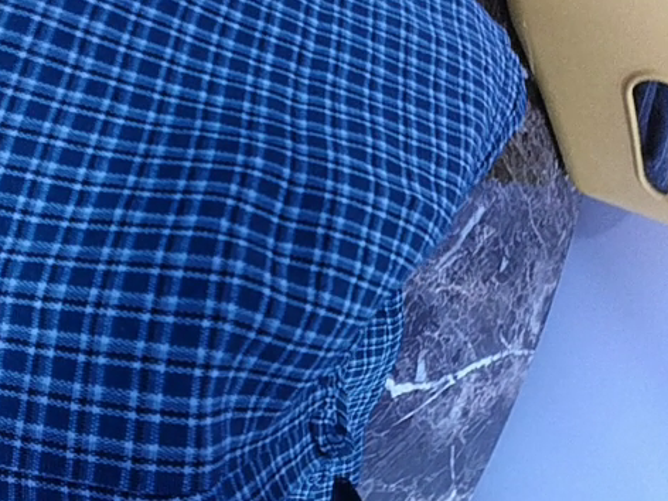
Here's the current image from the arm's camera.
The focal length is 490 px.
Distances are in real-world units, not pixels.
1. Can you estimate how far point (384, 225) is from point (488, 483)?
approximately 394 mm
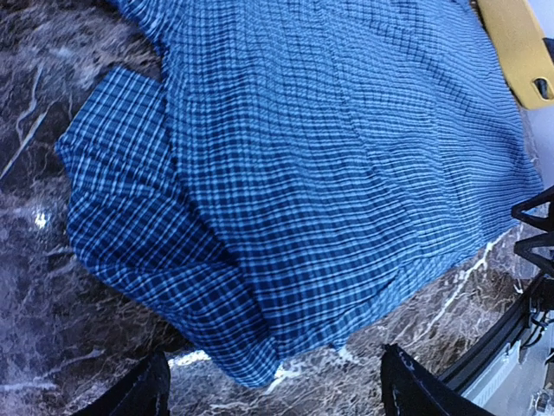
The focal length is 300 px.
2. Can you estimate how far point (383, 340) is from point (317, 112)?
approximately 176 mm
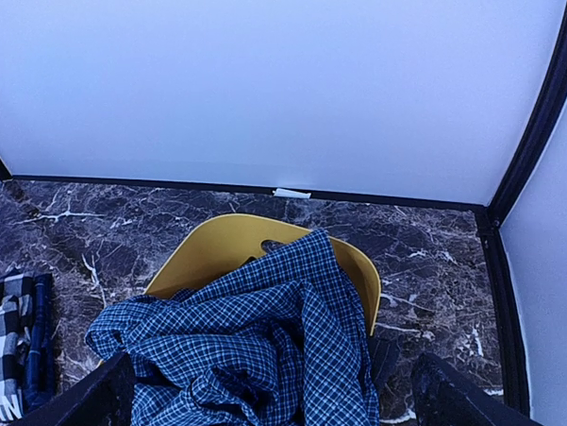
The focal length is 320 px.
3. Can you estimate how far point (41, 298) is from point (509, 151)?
approximately 767 mm
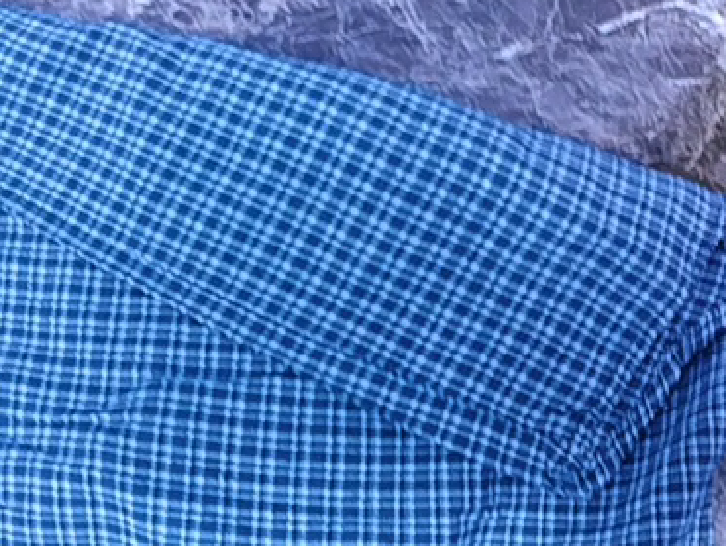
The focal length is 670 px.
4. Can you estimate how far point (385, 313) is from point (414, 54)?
approximately 83 mm
